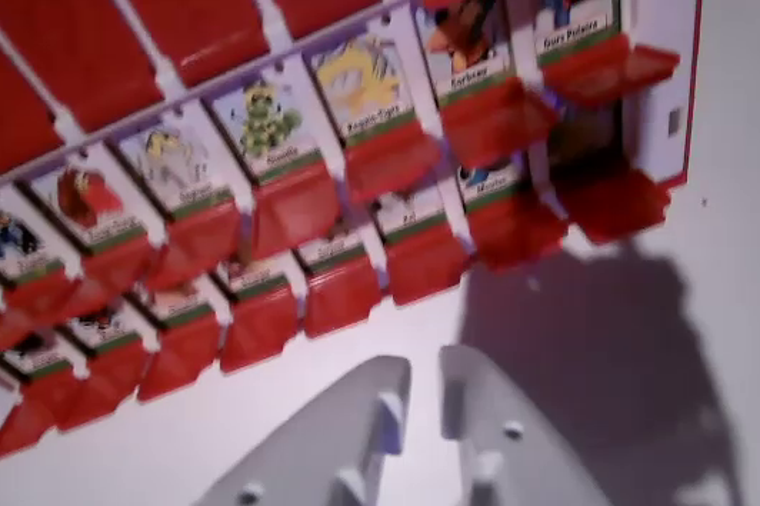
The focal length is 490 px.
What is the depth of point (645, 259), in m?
0.19
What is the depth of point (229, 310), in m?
0.19
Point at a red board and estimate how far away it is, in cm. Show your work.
Position in the image: (73, 36)
Endpoints: (36, 72), (118, 11)
Span in pixels = sqrt((118 - 36)^2 + (72 - 11)^2) = 102 px
Real span: about 2.7 cm
Distance = focal length * real span / span in pixels = 490 * 2.7 / 102 = 13.0 cm
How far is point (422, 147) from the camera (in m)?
0.14
